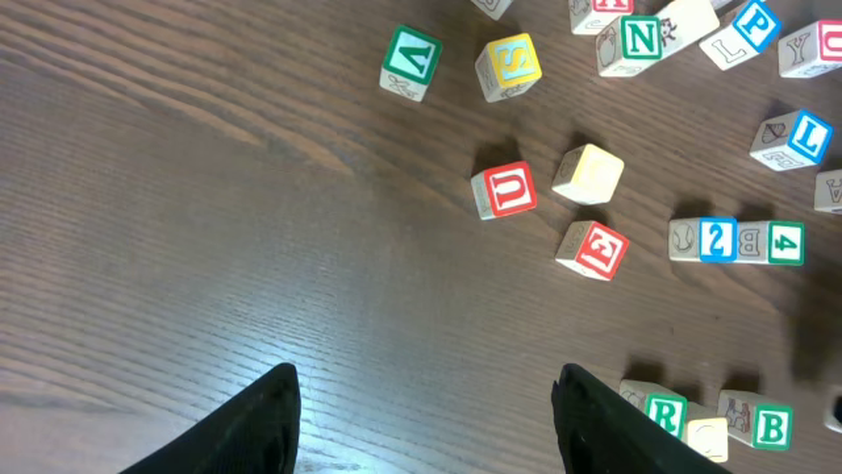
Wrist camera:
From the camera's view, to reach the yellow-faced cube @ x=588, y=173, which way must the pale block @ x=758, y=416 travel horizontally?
left
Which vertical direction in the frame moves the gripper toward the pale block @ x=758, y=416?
down
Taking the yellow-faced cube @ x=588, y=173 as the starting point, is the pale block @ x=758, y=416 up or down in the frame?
down
